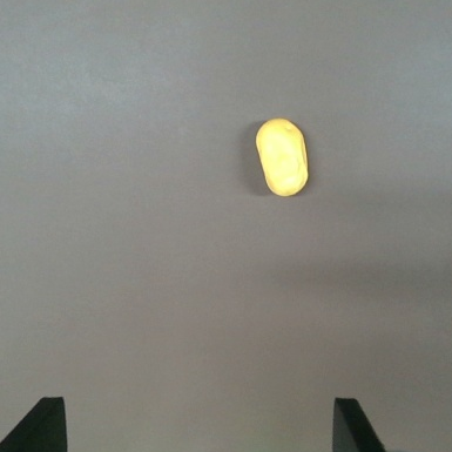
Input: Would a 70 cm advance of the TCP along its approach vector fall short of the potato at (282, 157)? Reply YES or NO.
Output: NO
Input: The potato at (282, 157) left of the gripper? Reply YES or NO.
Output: NO
